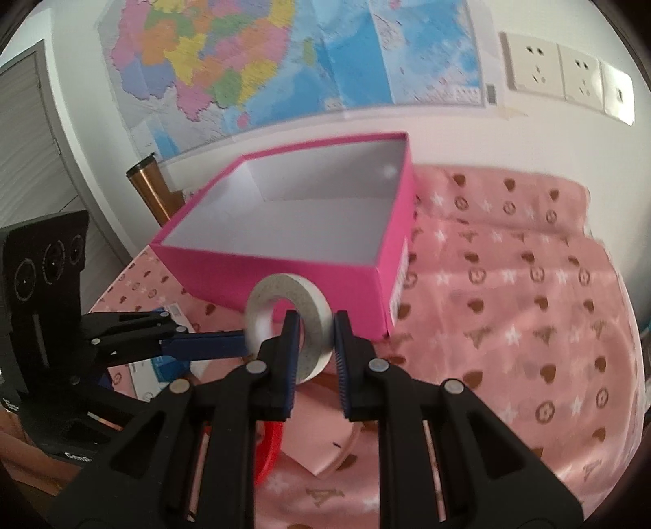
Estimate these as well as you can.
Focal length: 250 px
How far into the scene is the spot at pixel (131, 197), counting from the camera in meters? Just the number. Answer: 0.89
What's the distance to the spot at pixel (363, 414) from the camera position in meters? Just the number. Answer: 0.07
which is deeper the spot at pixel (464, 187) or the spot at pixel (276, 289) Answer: spot at pixel (464, 187)
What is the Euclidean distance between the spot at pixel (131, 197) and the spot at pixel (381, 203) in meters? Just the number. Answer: 1.10
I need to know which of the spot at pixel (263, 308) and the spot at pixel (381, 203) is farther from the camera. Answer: spot at pixel (381, 203)
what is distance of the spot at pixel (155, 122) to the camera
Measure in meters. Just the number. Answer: 0.50
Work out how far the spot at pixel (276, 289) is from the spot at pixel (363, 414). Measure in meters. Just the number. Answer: 0.08
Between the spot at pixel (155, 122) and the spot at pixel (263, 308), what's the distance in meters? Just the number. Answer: 0.66
